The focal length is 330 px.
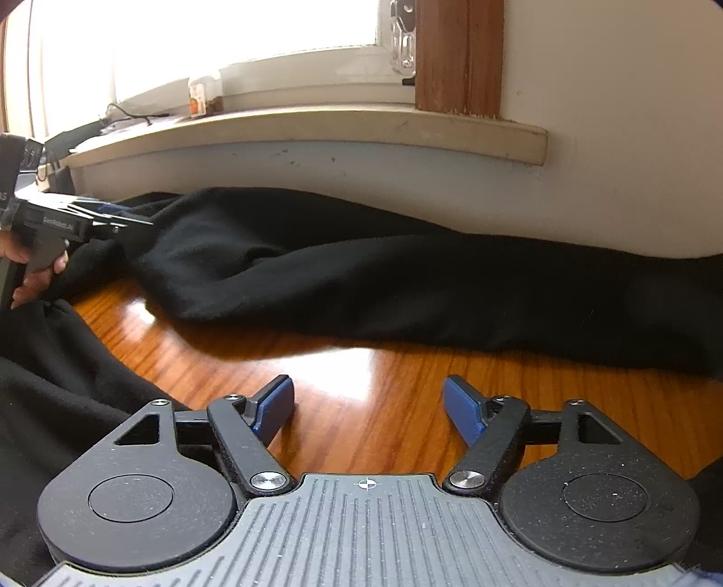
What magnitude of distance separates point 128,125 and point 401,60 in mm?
494

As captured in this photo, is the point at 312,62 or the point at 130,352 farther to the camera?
the point at 312,62

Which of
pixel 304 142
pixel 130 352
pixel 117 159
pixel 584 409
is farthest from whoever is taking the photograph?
pixel 117 159

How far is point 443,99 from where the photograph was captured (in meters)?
0.23

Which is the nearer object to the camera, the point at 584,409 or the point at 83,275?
the point at 584,409

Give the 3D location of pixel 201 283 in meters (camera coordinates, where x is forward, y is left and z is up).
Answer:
(0.206, 0.106, 0.012)

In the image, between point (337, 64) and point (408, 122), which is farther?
point (337, 64)

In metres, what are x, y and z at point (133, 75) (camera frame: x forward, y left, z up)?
(0.445, 0.459, 0.457)

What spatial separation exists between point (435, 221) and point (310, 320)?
6.87 inches

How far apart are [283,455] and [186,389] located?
0.219ft

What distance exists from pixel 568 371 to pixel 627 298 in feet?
0.28

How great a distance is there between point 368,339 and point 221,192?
0.19 m

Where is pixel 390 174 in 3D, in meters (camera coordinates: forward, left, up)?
(0.299, -0.028, 0.119)

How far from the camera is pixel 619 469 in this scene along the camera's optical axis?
4.9 cm

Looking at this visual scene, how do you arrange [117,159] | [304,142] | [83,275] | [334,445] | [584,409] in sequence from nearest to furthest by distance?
[584,409]
[334,445]
[83,275]
[304,142]
[117,159]

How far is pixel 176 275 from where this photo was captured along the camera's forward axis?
20.5cm

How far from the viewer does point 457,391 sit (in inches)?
4.35

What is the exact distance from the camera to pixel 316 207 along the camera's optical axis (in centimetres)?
25.3

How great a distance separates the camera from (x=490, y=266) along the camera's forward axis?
21.1 centimetres

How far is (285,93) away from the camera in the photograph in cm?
38.1

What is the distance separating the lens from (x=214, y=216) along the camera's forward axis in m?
0.26

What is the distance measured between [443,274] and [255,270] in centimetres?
12.1

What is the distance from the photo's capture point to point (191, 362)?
173mm
